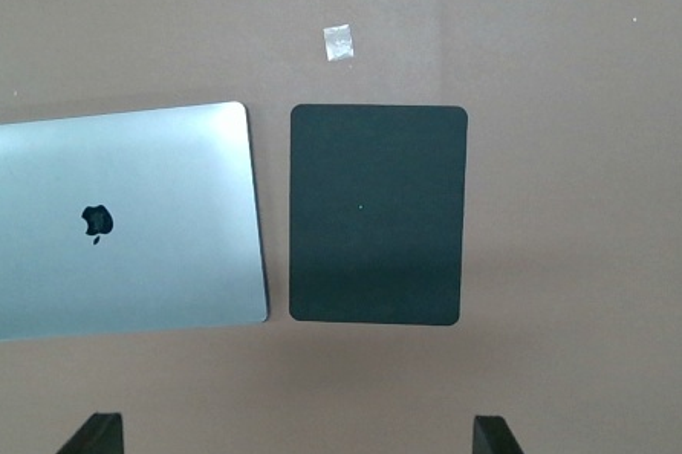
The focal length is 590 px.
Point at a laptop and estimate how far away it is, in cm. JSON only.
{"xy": [98, 222], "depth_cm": 57.0}
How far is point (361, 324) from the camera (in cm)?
57.9
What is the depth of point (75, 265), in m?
0.577
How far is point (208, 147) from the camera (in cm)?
55.5
